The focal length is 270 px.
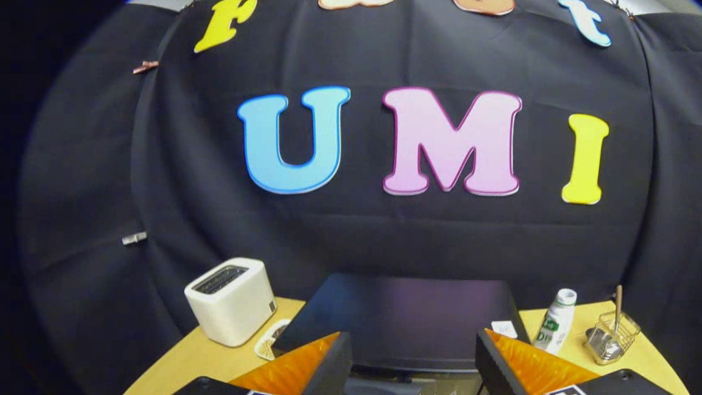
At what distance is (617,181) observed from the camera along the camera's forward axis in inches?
22.79

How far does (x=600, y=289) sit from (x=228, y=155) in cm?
143.7

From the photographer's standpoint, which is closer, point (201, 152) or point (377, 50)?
point (377, 50)

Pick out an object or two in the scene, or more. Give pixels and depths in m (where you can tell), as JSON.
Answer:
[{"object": "bottle", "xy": [556, 318], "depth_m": 0.334}, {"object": "plate", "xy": [270, 340]}, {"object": "toaster oven", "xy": [400, 331], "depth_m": 0.294}, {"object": "white toaster", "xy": [232, 299], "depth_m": 0.512}]

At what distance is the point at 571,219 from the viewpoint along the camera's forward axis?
2.101ft

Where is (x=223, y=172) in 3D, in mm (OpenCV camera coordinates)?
(-416, -99, 813)

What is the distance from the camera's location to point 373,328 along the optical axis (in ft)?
1.00

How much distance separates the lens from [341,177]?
75.9 centimetres

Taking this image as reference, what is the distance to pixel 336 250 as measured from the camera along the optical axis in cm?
79.6

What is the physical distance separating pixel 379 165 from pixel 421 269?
36.7 centimetres

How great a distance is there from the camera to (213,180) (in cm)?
79.6

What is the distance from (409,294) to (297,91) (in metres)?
0.69

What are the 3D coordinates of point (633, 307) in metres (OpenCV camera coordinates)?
(1.025, 0.453, 0.507)

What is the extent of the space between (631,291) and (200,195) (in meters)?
1.59

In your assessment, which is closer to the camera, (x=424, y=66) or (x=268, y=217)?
(x=424, y=66)

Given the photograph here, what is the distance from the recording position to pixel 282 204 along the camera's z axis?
0.80 m

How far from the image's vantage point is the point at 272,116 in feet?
2.52

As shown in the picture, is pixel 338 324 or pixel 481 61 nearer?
pixel 338 324
